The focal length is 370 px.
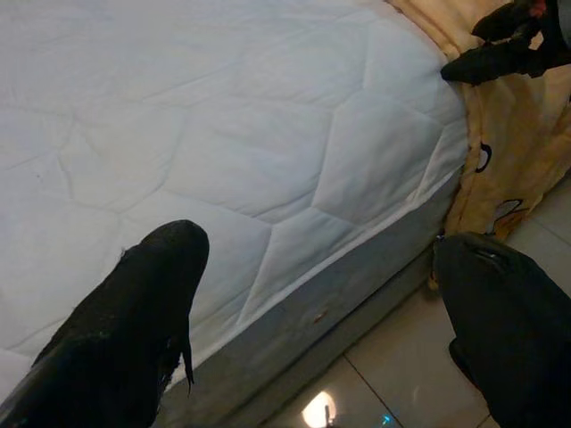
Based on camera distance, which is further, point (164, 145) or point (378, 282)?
point (378, 282)

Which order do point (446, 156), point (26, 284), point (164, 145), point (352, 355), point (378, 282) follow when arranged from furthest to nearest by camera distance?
point (352, 355), point (378, 282), point (446, 156), point (164, 145), point (26, 284)

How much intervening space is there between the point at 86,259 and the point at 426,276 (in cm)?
66.8

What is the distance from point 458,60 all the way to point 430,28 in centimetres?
4.7

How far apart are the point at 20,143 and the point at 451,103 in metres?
0.397

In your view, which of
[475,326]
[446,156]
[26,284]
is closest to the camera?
[475,326]

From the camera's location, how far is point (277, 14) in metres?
0.378

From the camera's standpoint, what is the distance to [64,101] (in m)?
0.352

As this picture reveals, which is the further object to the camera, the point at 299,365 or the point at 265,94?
the point at 299,365

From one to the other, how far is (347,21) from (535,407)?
1.226ft

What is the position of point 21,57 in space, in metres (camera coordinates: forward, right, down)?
(0.400, -0.290, -0.176)

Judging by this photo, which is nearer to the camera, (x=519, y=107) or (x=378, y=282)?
(x=519, y=107)

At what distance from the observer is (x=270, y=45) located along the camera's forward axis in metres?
0.354

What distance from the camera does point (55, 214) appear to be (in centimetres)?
28.4

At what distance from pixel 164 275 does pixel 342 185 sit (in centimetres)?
25.0

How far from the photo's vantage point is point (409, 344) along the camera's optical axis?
809mm

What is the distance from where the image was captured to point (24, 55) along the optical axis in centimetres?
40.2

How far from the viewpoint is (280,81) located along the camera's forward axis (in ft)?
1.082

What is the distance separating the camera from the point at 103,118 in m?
0.332

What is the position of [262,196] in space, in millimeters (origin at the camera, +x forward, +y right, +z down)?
(292, -19, -16)

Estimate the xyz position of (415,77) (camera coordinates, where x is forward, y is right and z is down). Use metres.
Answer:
(0.331, 0.118, -0.128)

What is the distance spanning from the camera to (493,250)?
81mm

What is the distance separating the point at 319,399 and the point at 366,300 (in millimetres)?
349
